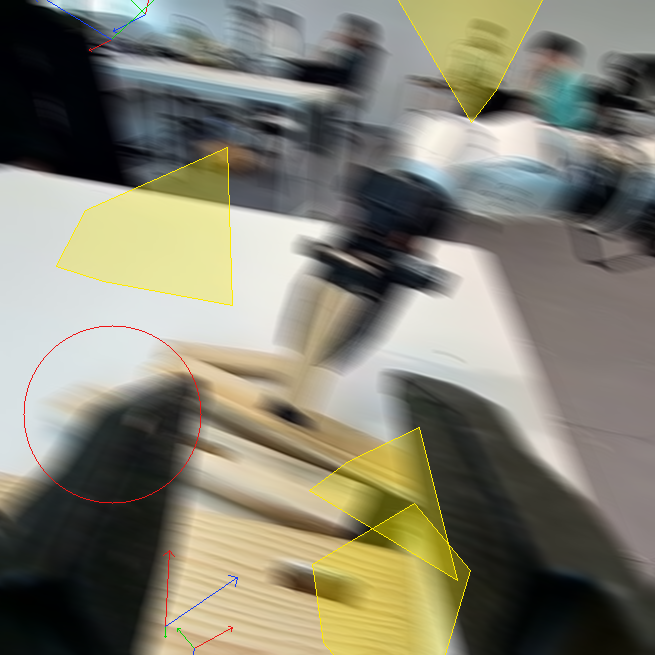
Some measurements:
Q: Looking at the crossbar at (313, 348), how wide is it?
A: around 0.025 m
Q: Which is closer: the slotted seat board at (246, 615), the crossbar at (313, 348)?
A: the slotted seat board
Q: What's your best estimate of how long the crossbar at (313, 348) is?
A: around 0.087 m
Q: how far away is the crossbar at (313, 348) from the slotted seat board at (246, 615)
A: around 0.148 m
